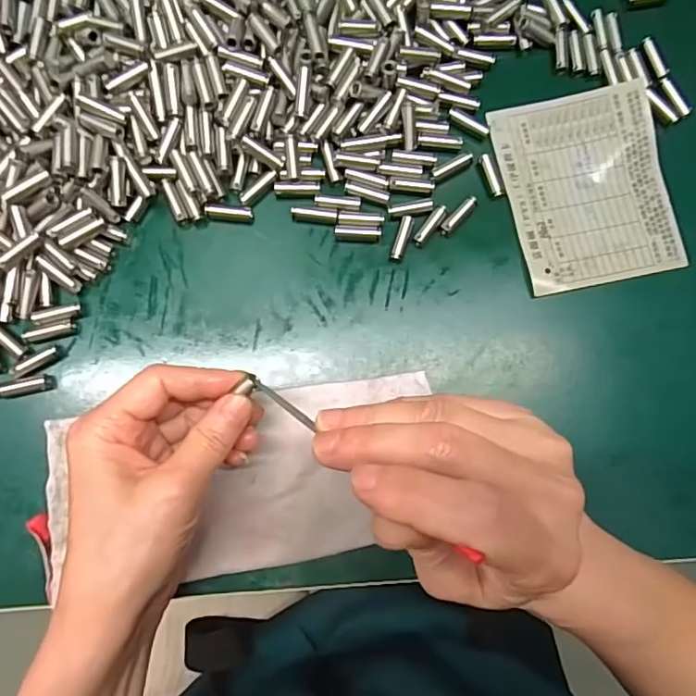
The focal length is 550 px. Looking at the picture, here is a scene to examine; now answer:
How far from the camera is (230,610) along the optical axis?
15.45 inches

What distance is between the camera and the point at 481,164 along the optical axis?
30.1cm

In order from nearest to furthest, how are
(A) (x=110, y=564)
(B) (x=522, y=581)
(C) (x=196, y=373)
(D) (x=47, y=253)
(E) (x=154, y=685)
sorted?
(B) (x=522, y=581) < (A) (x=110, y=564) < (C) (x=196, y=373) < (D) (x=47, y=253) < (E) (x=154, y=685)

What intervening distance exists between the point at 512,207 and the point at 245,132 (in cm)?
14.9

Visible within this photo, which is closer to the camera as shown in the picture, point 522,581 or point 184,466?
point 522,581

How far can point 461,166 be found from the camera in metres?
0.300

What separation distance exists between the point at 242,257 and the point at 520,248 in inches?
5.94

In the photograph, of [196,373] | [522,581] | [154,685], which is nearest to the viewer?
[522,581]

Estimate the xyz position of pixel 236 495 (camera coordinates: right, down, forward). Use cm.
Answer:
(-5.6, 7.3, 27.1)

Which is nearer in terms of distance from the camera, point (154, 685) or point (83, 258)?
point (83, 258)

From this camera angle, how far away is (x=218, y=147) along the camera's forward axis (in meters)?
0.290

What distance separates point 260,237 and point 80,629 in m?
0.196

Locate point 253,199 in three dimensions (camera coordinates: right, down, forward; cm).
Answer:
(-5.1, -8.0, 29.5)

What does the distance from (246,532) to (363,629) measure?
0.159 meters

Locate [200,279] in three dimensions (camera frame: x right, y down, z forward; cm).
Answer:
(-7.9, -3.7, 29.3)

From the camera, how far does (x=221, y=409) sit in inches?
9.36

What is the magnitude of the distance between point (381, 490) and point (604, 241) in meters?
0.219

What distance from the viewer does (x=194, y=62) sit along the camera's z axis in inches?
11.38

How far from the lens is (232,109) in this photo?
285mm

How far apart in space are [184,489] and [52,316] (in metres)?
0.129

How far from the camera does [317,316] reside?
0.955 feet

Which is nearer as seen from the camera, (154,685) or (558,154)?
(558,154)

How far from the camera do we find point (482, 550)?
0.144 metres
